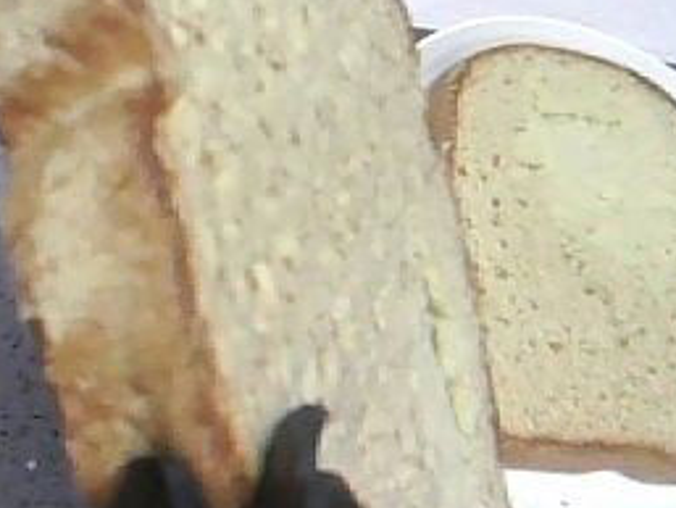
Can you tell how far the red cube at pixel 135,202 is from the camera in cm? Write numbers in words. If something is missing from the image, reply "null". null
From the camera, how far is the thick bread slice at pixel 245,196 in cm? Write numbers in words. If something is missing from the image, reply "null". thirteen centimetres
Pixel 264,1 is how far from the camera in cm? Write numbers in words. fourteen centimetres
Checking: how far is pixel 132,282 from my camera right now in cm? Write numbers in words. twelve centimetres
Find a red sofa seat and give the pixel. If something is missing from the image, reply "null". null
